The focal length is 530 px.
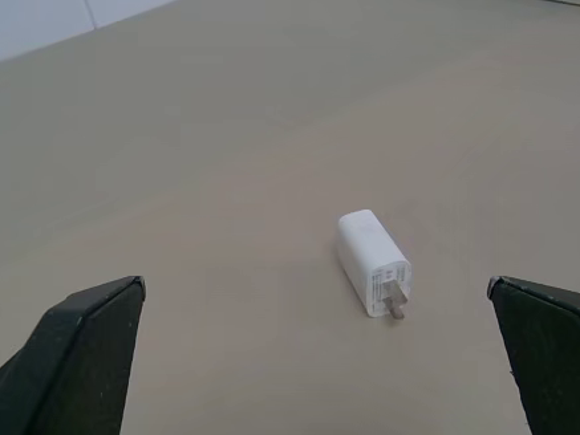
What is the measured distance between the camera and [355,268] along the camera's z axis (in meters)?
0.253

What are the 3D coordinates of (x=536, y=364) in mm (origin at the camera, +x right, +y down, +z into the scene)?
(40, 24, 86)

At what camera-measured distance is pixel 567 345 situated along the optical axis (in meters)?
0.077

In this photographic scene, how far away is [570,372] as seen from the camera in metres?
0.076

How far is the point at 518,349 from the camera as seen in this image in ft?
0.302

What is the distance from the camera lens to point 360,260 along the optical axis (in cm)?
24.5

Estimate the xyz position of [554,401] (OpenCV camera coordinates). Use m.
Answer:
(0.041, 0.028, 0.080)

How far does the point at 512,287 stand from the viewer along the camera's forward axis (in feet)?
0.311

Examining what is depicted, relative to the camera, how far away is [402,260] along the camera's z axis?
235mm

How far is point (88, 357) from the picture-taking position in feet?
0.229

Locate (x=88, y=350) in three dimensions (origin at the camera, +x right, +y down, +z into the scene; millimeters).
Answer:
(-28, 18, 70)

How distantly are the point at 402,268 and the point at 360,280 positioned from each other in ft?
0.070

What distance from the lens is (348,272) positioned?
0.870 feet
